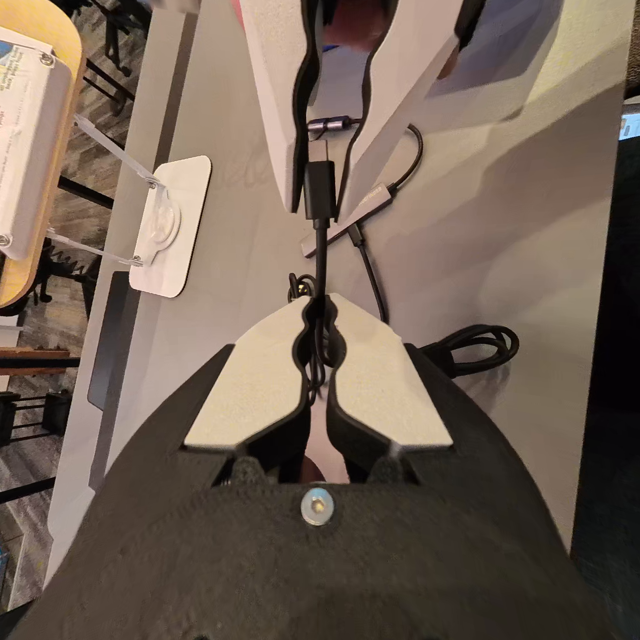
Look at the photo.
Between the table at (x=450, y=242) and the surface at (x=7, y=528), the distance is 160.8 in.
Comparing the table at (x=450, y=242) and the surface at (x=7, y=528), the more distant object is the surface at (x=7, y=528).
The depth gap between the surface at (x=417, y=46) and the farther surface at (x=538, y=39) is 5.1 in.
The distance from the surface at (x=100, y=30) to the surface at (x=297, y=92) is 185.6 in.
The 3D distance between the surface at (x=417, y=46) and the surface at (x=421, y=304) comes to 6.9 in.
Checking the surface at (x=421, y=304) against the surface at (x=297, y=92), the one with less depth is the surface at (x=297, y=92).
